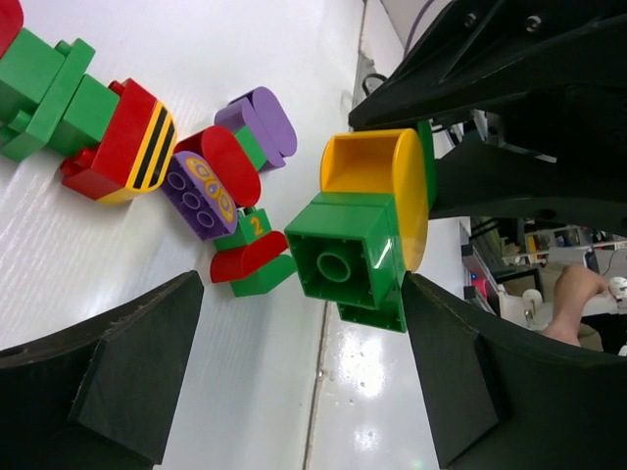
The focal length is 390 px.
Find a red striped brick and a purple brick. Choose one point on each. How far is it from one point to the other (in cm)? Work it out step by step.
Red striped brick: pixel (127, 147), depth ≈ 20.7 cm
Purple brick: pixel (260, 122), depth ≈ 30.8 cm
Offset across the image ≈ 7.1 cm
Depth offset = 30.8 - 20.7 = 10.1 cm
Total distance = √(offset across the image² + depth offset²) = √(7.1² + 10.1²) = 12.3 cm
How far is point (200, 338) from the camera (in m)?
0.26
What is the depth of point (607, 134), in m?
0.16
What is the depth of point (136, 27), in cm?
26.2
